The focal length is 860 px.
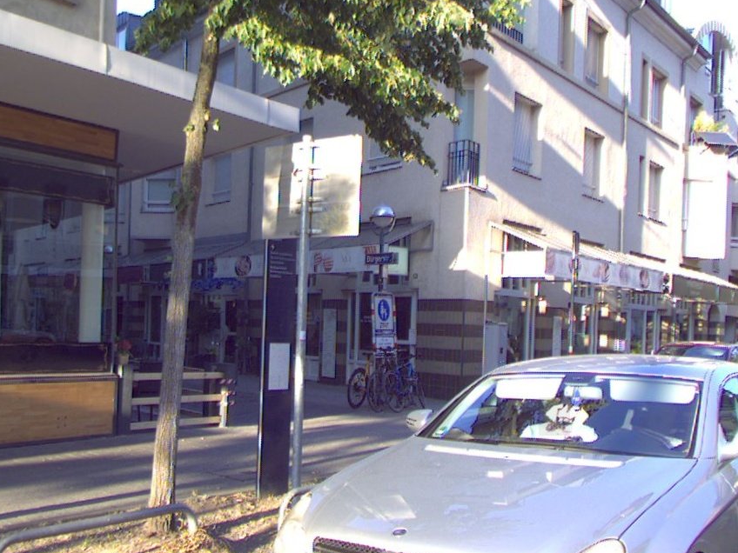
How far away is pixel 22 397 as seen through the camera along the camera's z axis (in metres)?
9.11

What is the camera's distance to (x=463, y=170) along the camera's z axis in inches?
721

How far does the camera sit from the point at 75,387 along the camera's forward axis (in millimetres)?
9682

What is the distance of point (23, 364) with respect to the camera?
911 cm

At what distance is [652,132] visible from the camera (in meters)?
26.8

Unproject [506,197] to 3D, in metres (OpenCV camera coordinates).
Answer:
(2.84, -1.58, 18.99)

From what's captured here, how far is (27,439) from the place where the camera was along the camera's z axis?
9.11 metres

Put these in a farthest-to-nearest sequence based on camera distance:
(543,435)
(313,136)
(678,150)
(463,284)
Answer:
(678,150), (463,284), (313,136), (543,435)

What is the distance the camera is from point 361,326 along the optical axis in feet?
67.4

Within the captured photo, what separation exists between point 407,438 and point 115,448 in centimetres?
558

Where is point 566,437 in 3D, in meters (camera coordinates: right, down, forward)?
(1.22, 0.98, 5.58)

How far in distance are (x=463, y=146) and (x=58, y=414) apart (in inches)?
439

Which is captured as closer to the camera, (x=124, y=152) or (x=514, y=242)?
(x=124, y=152)

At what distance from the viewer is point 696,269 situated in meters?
27.5

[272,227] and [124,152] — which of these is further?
[124,152]

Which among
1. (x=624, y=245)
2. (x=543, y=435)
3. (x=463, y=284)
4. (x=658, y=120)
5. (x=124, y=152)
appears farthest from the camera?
(x=658, y=120)

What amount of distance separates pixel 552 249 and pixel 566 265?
0.82 meters

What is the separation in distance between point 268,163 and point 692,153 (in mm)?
25548

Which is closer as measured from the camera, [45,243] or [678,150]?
[45,243]

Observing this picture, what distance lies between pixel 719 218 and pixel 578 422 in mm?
26843

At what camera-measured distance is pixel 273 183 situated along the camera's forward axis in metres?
7.22

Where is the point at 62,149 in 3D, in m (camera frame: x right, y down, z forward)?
(-3.49, -1.39, 9.56)

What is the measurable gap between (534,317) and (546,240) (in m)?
3.57
